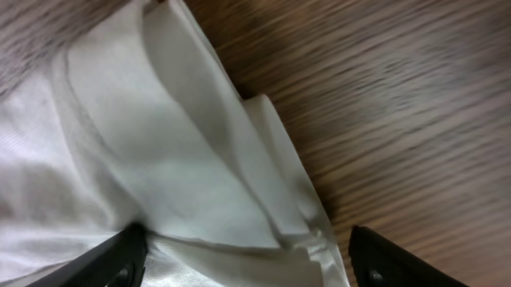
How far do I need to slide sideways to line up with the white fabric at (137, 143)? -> Left by 1.3 in.
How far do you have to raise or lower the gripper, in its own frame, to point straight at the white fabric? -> Up by 1.6 in.
